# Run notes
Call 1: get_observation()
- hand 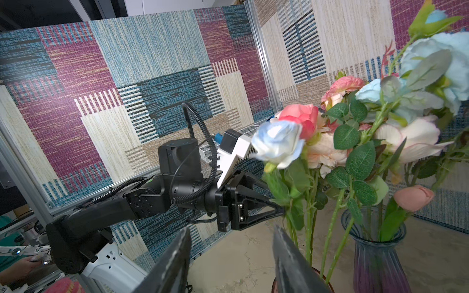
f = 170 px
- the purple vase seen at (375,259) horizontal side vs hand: right
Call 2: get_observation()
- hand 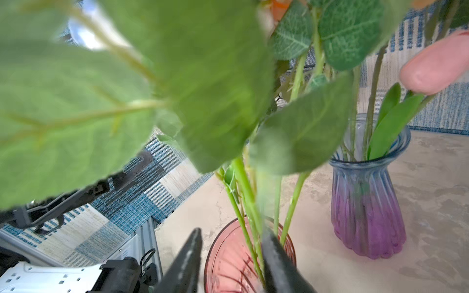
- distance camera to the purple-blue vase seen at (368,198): 0.23 metres
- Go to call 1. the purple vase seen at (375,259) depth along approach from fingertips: 0.13 metres
